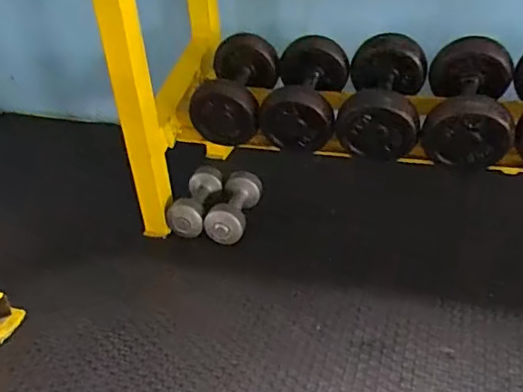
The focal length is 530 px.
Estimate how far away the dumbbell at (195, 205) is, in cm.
130.6
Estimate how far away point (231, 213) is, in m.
1.258
